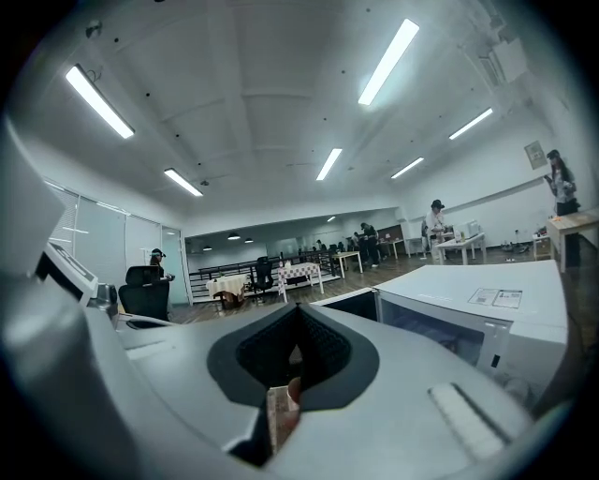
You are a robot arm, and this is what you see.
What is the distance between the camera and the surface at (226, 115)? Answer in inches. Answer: approx. 78.4 inches
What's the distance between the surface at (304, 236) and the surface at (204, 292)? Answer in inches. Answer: approx. 166.4 inches
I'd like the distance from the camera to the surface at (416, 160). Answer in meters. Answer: approx. 2.888 meters
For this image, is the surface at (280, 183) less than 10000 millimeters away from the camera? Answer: yep
